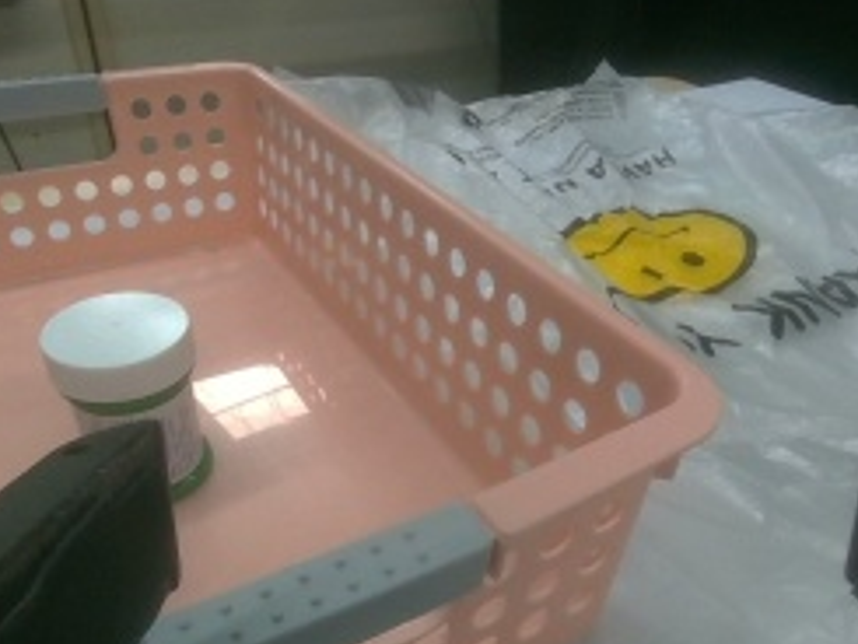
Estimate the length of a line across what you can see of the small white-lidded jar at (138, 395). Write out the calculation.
True size ≈ 3.2 cm
Edge pixels: (74, 405), (192, 387)
Size in pixels = √((192 - 74)² + (405 - 387)²) = 119 px
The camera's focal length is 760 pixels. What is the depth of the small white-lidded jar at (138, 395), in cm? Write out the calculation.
Distance = focal length × true size / size in pixels = 760 × 3.2 / 119 = 20.4 cm
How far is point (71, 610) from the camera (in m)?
0.066
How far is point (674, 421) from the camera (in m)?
0.151
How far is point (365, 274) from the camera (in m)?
0.287
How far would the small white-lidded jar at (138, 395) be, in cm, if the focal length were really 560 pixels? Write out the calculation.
Distance = focal length × true size / size in pixels = 560 × 3.2 / 119 = 15.1 cm
